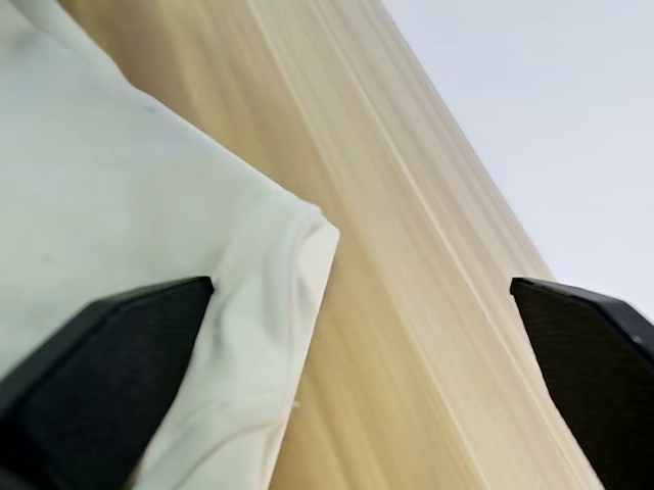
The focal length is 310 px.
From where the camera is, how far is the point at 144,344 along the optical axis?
6.6cm

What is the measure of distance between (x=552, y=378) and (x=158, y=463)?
9.2 cm

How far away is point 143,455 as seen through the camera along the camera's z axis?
0.06 metres

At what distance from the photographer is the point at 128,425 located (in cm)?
6.2

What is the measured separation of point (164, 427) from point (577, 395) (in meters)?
0.09

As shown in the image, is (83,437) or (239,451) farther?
(239,451)

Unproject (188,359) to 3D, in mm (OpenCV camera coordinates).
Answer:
(-39, 25, 82)

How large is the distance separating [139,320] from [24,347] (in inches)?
1.69

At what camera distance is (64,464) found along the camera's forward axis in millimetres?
47

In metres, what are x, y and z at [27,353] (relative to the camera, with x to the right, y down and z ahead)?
(-0.079, 0.023, 0.079)

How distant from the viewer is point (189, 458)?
0.07m

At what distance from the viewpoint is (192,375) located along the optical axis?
0.255 ft

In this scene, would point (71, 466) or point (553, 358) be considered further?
point (553, 358)

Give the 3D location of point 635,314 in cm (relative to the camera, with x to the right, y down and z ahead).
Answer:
(5.9, 1.0, 6.0)

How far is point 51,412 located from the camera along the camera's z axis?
1.78 inches

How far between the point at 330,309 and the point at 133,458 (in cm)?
8.1

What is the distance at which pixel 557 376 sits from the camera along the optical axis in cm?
7.4

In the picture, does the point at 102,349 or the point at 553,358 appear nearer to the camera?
the point at 102,349

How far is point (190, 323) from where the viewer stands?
0.08 metres
